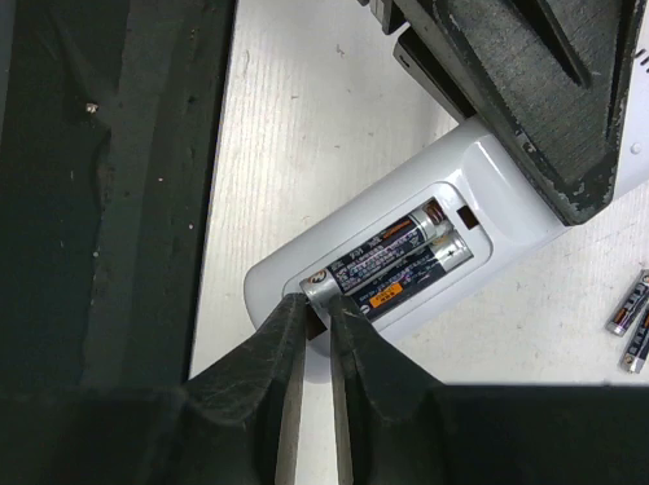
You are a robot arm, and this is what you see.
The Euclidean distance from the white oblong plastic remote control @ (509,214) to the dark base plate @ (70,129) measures 280 millimeters.
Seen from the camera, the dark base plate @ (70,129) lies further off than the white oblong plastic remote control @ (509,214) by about 173 millimeters.
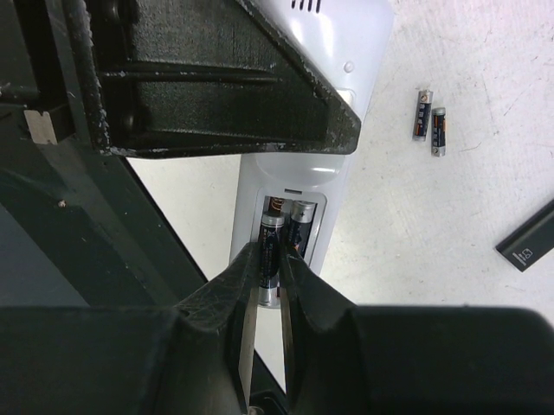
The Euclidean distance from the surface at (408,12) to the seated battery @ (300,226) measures 226 millimeters.
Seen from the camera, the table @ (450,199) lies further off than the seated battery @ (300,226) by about 188 millimeters.
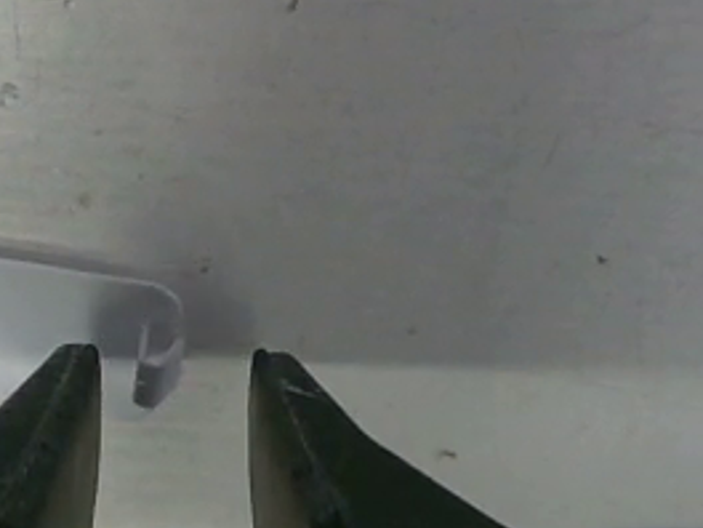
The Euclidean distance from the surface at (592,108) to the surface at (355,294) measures 40 millimeters.
